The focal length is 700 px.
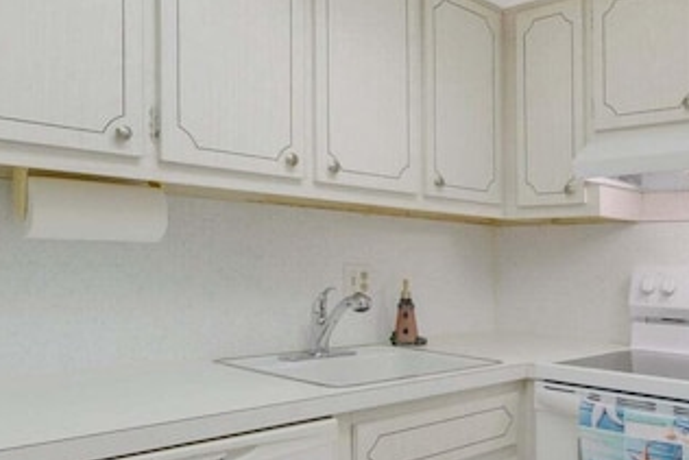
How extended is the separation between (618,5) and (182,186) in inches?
57.0

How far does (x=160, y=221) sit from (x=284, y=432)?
67 cm

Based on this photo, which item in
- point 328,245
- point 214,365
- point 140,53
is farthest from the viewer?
point 328,245

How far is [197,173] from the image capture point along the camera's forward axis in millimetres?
1743

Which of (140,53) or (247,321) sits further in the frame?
(247,321)

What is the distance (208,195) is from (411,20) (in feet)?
2.70

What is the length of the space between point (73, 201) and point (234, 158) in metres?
0.37

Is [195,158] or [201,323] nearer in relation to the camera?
[195,158]

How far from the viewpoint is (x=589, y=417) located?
66.9 inches

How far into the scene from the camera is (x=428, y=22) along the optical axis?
2.27m

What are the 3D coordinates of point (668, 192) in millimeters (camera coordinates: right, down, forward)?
(1119, -132, 2276)

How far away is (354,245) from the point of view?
2.40 metres

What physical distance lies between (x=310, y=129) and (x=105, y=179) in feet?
1.70

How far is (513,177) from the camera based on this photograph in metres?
2.45

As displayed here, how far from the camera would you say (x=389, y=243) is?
98.3 inches

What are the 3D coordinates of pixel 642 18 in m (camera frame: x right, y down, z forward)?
(0.93, -0.66, 2.10)

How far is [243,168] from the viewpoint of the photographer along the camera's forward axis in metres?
1.80

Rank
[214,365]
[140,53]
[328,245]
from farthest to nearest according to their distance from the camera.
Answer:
[328,245] > [214,365] > [140,53]

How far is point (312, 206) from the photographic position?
2.28 metres

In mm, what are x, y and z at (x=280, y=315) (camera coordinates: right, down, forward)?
(-189, 268, 2216)

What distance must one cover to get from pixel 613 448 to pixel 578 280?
987mm

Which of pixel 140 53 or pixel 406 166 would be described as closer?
pixel 140 53

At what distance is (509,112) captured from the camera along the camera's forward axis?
2498 mm
